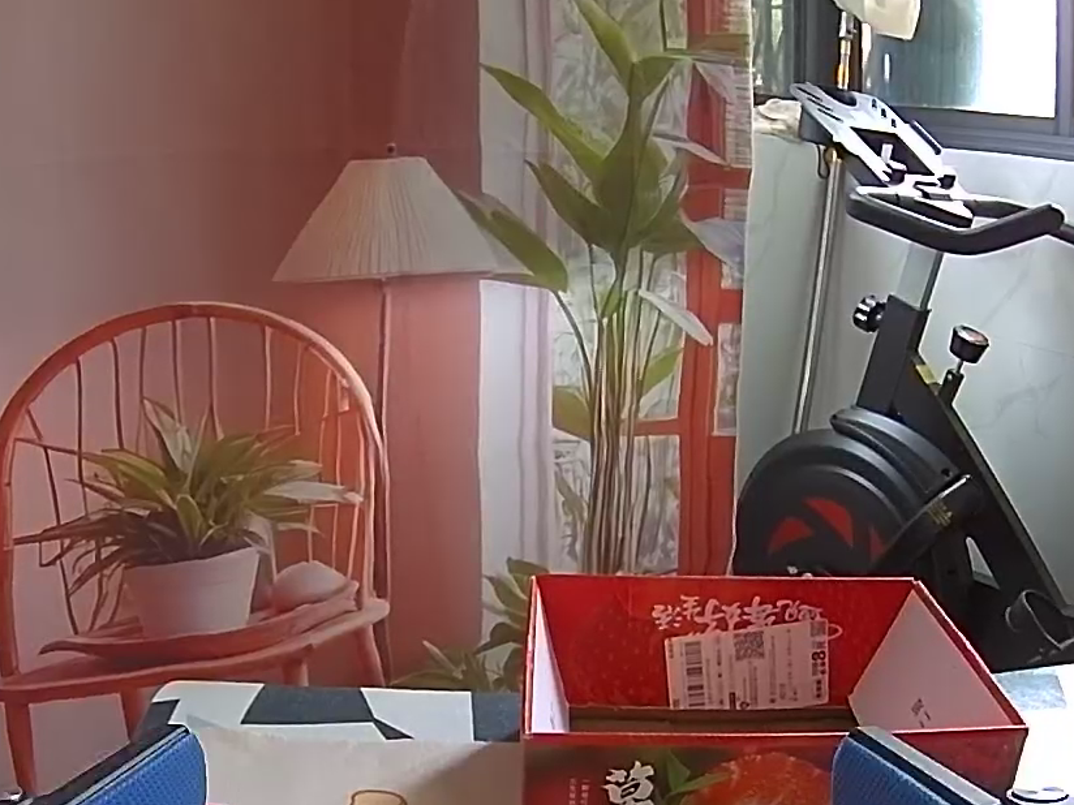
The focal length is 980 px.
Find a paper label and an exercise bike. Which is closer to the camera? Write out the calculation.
Paper label: pixel (776, 662), depth ~ 75.1 cm
Exercise bike: pixel (892, 491), depth ~ 135.8 cm
Compare the depths: 75.1 < 135.8
Closer: paper label
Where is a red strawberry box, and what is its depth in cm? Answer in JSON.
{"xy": [688, 709], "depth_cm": 76.6}
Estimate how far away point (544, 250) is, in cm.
104.3
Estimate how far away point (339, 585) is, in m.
1.041
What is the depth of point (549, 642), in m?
0.733
